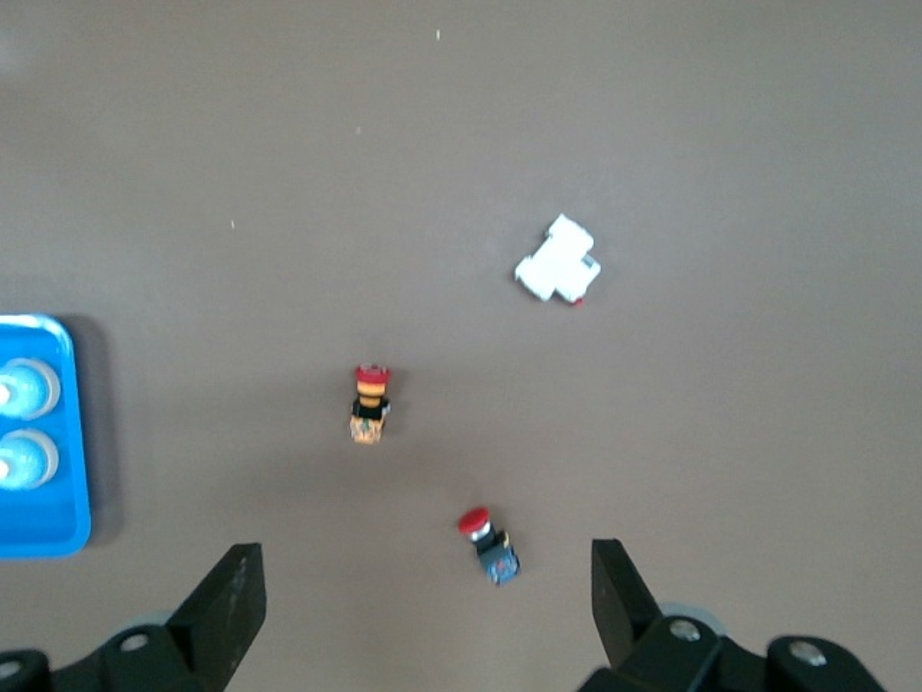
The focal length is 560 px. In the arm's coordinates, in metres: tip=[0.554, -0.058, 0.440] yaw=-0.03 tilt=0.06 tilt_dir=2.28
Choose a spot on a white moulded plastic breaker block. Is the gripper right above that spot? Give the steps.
White moulded plastic breaker block: at (562, 267)
Spot straight below the gripper: (466, 373)
Gap right in the image ≈ 0.099 m
Gap up in the image ≈ 0.109 m
Image right, in the arm's axes = (cos(yaw), sin(yaw)) = (cos(-0.03), sin(-0.03)) = (1.000, -0.030)
Image up, in the arm's axes = (-sin(yaw), cos(yaw)) = (0.030, 1.000)
Move = gap right × image right + gap up × image up = 0.099 × (1.000, -0.030) + 0.109 × (0.030, 1.000) = (0.102, 0.106) m
Target = tip + move = (0.554, -0.058) + (0.102, 0.106) = (0.656, 0.048) m
Length of the move = √(0.102² + 0.106²) = 0.147 m
Lined up (within 0.02 m)? 0.147 ≥ 0.02, so no
